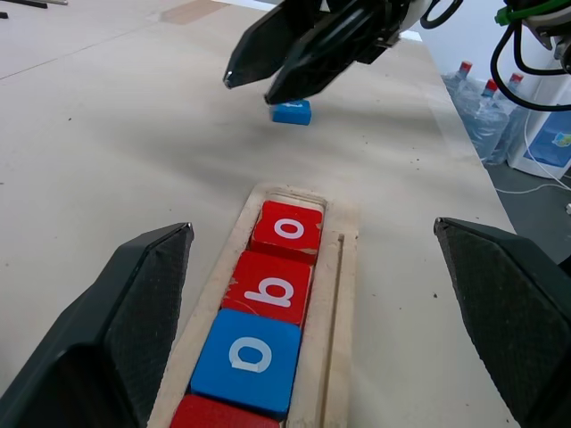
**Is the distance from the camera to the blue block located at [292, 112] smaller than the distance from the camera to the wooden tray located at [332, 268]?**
no

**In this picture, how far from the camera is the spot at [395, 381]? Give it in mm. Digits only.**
127

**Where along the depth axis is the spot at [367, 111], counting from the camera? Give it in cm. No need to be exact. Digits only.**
33

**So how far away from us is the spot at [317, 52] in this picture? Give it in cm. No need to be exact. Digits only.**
15

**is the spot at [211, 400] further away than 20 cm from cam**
no

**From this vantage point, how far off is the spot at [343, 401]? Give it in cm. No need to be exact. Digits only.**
12

